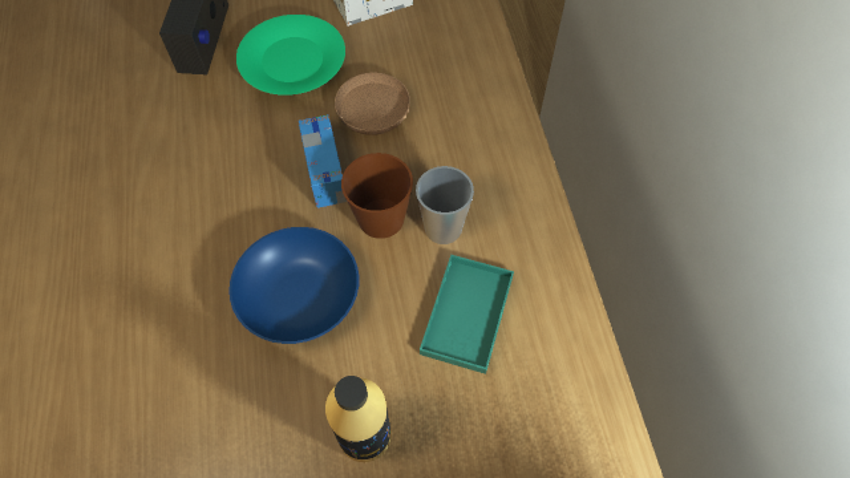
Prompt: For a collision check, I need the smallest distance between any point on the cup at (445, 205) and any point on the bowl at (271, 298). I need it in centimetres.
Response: 10

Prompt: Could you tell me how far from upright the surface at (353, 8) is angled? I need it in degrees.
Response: 0

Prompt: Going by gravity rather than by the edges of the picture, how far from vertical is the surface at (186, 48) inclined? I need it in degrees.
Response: 0

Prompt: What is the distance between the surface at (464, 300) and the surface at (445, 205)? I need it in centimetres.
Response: 13

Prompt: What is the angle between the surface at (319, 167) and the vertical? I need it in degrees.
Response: 90

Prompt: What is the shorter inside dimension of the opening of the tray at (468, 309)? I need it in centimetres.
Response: 8

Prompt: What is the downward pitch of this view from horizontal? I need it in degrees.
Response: 61

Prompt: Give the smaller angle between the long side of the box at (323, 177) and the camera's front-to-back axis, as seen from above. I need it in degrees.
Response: 14

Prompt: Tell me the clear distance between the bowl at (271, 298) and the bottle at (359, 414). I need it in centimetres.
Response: 9

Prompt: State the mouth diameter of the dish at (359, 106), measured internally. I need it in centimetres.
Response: 11

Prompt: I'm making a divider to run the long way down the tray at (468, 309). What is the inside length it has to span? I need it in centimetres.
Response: 13

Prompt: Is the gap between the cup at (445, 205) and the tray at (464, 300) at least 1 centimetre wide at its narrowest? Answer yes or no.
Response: Yes

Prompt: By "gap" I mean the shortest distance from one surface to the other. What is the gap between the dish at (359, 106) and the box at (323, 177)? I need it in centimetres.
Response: 2

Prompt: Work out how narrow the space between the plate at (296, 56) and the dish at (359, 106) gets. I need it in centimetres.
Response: 2

